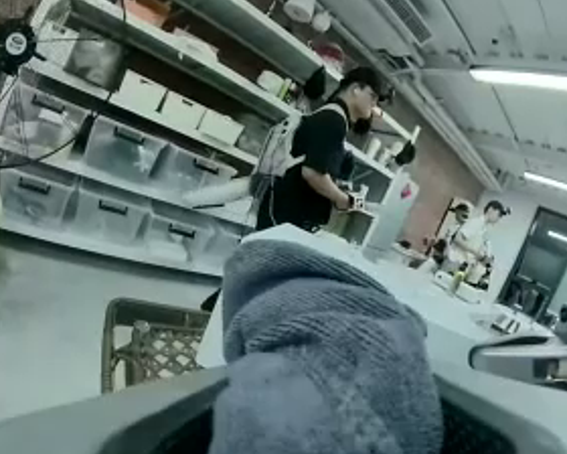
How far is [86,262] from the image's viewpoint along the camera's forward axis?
6.016ft

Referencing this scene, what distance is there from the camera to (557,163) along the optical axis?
3.167 m

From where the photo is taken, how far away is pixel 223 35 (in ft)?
7.130

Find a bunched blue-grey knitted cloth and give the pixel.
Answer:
(320, 416)

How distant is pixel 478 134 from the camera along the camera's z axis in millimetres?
4085

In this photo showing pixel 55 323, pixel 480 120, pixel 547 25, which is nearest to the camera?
pixel 55 323

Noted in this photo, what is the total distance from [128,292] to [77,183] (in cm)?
70.0

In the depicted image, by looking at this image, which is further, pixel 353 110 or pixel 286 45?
pixel 286 45

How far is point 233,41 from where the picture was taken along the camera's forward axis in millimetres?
2230

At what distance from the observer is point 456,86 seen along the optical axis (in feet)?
10.636

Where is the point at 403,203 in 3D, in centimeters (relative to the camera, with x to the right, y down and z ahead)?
(134.5, -26.1, 322.9)

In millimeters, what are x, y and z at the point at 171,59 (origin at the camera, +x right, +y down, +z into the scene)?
(-800, -1134, 1918)

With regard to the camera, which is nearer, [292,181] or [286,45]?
[292,181]

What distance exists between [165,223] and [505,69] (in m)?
2.794

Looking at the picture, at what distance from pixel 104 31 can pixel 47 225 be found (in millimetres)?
1295

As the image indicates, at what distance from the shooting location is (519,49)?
1972 mm

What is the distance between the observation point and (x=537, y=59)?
6.310 ft

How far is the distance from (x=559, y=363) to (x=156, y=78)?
251.5 cm
